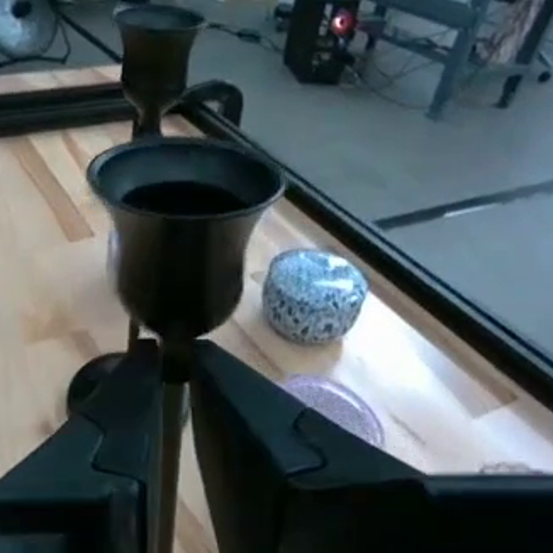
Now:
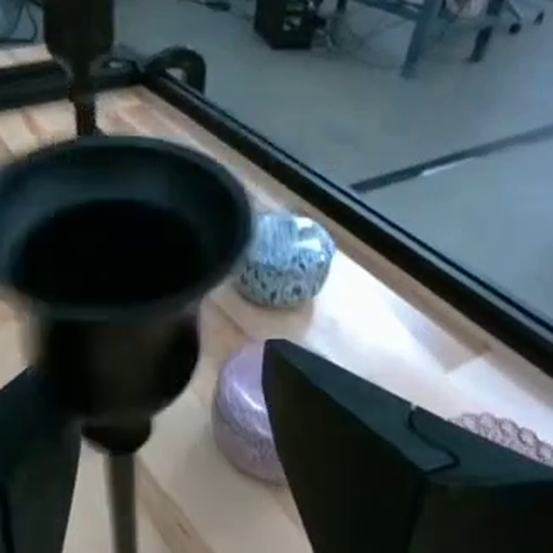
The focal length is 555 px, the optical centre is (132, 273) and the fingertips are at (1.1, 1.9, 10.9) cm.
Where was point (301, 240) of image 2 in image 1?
[334, 279]
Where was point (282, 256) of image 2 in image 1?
[316, 294]
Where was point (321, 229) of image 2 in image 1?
[354, 270]
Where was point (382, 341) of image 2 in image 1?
[408, 383]
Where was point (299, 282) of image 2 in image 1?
[331, 319]
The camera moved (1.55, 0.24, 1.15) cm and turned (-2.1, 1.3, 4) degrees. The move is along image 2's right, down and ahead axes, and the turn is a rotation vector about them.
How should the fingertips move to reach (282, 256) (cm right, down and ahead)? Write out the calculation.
Same point in image 1: (316, 294)
Lens distortion: small
Corrected for the turn = (316, 294) rotated by (2.1, -1.3, -4) degrees = (302, 261)
Parallax in x = 302 - 282 = 20 px
Pixels from centre = 302 - 132 = 170 px
Depth = (focal length * move right - pixels from centre * move ahead) / parallax = (555 * 1.55 - 170 * 1.15) / 20 = (860.25 - 195.5) / 20 = 664.75 / 20 = 33.2 cm
Right of the camera = (x - centre x) * depth / focal length = (282 - 132) * 33.2 / 555 = 9.0 cm
Down from the camera = (y - centre y) * depth / focal length = (256 - 273) * 33.2 / 555 = -1.0 cm
From the fingertips = (right, down, depth) - fingertips = (9.0, -1.0, 33.2) - (1.1, 1.9, 10.9) = (7.9, -2.9, 22.3) cm
Would the fingertips close on that exact spot? no
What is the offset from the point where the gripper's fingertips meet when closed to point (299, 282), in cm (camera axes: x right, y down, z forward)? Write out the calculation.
Same point in image 1: (331, 319)
Lens distortion: small
Corrected for the turn = (331, 319) rotated by (2.1, -1.3, -4) degrees = (319, 285)
Parallax in x = 319 - 299 = 20 px
Pixels from centre = 319 - 132 = 187 px
Depth = (focal length * move right - pixels from centre * move ahead) / parallax = (555 * 1.55 - 187 * 1.15) / 20 = (860.25 - 215.05) / 20 = 645.2 / 20 = 32.3 cm
Right of the camera = (x - centre x) * depth / focal length = (299 - 132) * 32.3 / 555 = 9.7 cm
Down from the camera = (y - centre y) * depth / focal length = (282 - 273) * 32.3 / 555 = 0.5 cm
From the fingertips = (right, down, depth) - fingertips = (9.7, 0.5, 32.3) - (1.1, 1.9, 10.9) = (8.6, -1.4, 21.4) cm
Would the fingertips close on that exact spot? no
